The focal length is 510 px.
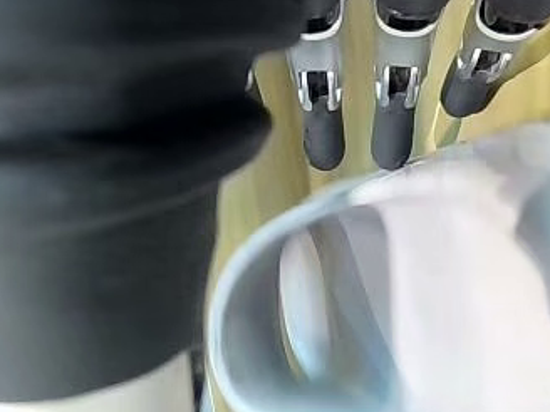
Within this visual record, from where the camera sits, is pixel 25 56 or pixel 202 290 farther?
pixel 202 290

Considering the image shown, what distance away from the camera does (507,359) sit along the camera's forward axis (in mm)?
135

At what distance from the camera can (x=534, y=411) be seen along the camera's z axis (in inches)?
5.00

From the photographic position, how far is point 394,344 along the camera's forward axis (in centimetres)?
17.1

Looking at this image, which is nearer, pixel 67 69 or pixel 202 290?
pixel 67 69

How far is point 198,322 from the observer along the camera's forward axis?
0.065 metres

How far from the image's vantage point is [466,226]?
0.453ft

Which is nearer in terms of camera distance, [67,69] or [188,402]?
[67,69]

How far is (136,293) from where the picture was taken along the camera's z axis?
5.5cm

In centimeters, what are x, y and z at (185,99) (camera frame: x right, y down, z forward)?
(-0.8, -1.0, 5.0)

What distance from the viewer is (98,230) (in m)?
0.050

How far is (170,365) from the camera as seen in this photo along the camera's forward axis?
0.200ft

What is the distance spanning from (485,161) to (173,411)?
106mm

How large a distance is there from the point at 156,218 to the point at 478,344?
4.84 inches

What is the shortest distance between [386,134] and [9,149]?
0.403 ft

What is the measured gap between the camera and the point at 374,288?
17.2cm

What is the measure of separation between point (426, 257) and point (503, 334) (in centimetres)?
3.1

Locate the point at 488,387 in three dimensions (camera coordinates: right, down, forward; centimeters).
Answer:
(6.1, 5.3, 14.1)

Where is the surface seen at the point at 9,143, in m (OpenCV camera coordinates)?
(-0.021, -0.005, 0.045)
